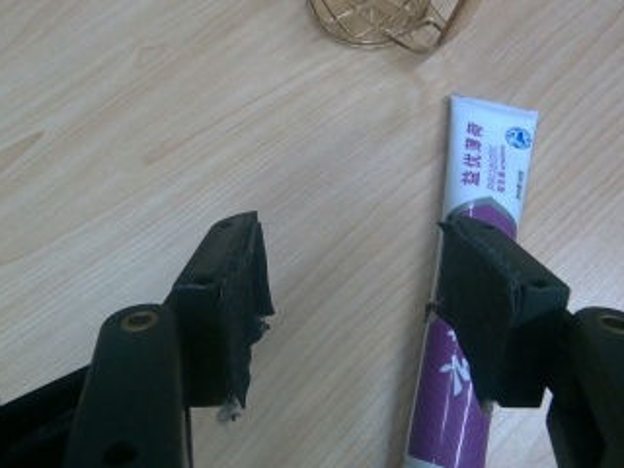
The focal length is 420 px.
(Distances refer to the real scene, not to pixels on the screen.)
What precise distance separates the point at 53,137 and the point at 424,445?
239mm

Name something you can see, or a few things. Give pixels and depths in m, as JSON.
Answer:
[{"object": "tube", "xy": [478, 195], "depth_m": 0.192}]

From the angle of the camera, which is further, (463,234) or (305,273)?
(305,273)

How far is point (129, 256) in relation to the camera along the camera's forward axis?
0.688 feet

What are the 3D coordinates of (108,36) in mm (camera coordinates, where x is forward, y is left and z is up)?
(250, 121, 118)

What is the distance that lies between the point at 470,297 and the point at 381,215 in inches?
4.92

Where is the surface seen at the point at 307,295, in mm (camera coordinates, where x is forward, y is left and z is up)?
(200, 2, -29)

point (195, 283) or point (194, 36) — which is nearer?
point (195, 283)

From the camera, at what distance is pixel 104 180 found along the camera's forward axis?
22.2cm

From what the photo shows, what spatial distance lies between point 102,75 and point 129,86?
0.063 ft

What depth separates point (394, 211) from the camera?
211mm

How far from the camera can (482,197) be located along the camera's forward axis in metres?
0.191

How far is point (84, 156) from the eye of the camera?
0.227 m

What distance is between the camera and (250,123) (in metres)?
0.229

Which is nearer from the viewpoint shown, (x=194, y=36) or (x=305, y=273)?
(x=305, y=273)

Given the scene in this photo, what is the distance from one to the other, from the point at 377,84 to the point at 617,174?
13.1 cm

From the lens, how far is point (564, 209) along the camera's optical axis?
0.207m

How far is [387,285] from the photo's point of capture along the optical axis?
0.657ft
